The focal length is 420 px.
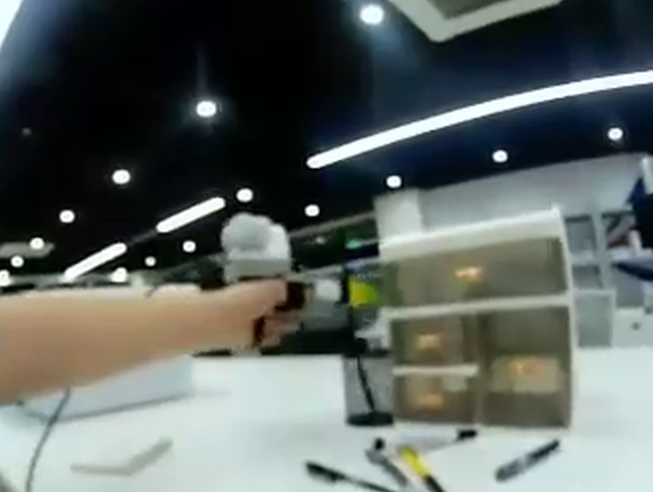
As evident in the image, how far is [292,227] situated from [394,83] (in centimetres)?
302.1

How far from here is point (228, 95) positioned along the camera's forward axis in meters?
3.432

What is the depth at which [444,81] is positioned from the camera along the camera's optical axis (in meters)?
3.492

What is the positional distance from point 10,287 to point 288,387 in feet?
18.415

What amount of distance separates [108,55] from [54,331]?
2.938 m

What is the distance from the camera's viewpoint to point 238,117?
381.9 cm

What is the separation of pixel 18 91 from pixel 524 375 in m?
3.492

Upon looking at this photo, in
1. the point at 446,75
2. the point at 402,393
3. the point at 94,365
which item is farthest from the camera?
the point at 446,75

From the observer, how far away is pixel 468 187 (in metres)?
5.594

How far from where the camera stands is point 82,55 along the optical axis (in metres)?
2.407

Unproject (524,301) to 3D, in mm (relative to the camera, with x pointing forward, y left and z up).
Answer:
(421, -216, -47)

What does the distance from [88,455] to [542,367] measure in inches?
21.36

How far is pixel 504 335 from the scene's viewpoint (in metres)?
0.431

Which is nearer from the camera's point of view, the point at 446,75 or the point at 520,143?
the point at 446,75

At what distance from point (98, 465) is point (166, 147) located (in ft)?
13.622

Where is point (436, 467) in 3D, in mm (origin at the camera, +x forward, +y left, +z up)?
(348, -113, -195)

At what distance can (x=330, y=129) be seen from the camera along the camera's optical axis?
4.267 m

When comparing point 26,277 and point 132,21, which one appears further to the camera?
point 26,277

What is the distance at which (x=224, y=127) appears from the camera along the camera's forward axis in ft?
12.904

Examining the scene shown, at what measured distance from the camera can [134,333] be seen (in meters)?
0.350

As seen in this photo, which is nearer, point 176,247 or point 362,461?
point 362,461

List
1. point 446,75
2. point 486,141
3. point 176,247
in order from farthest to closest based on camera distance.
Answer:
point 176,247, point 486,141, point 446,75

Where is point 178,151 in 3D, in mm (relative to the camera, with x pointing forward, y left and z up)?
(4208, 1488, 1044)
